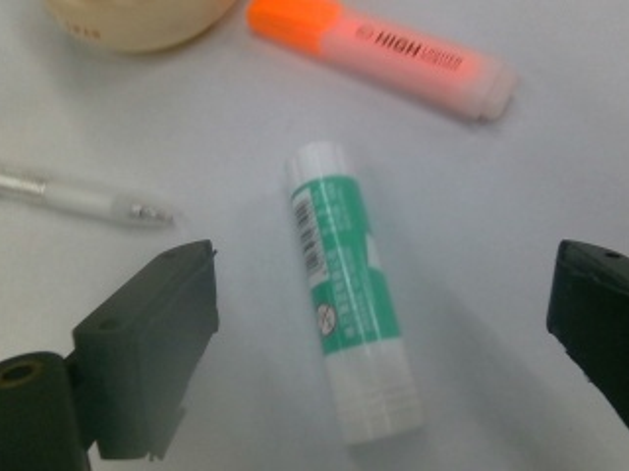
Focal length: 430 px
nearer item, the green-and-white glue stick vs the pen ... The green-and-white glue stick
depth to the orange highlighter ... 17 centimetres
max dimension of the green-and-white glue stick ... 10 centimetres
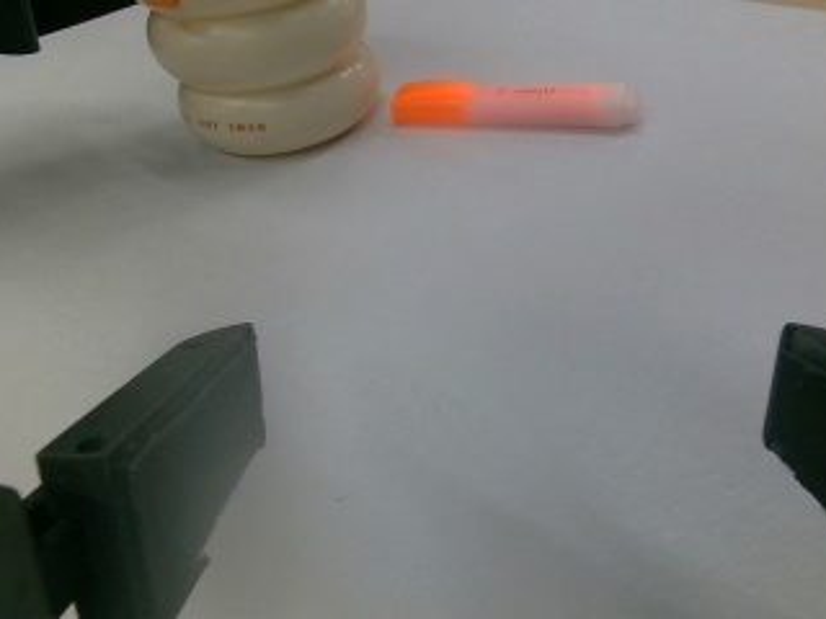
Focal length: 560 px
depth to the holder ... 24 centimetres
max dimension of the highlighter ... 12 centimetres
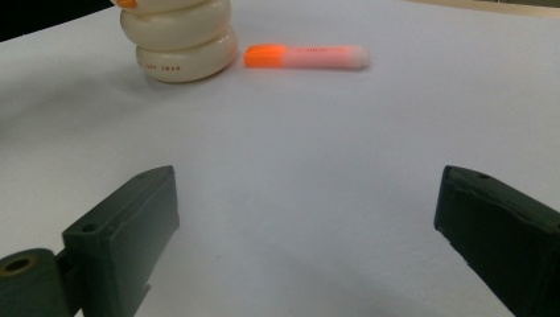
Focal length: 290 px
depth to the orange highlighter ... 27 centimetres
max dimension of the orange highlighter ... 12 centimetres
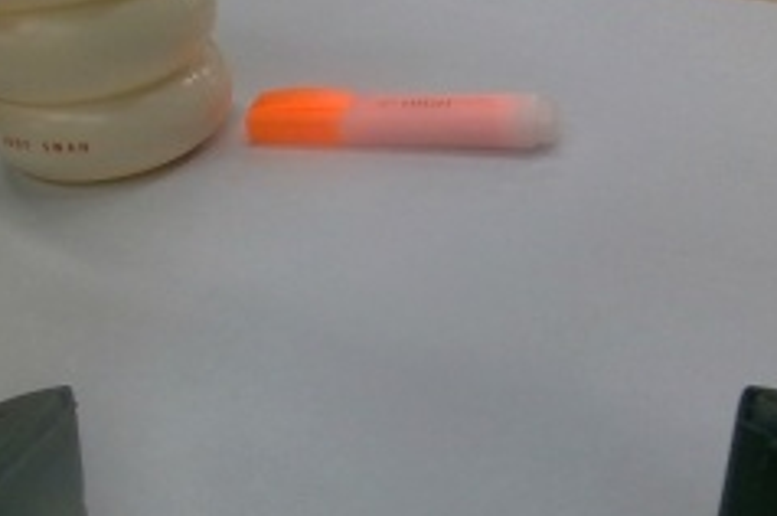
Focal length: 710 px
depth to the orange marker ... 27 centimetres
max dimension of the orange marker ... 12 centimetres
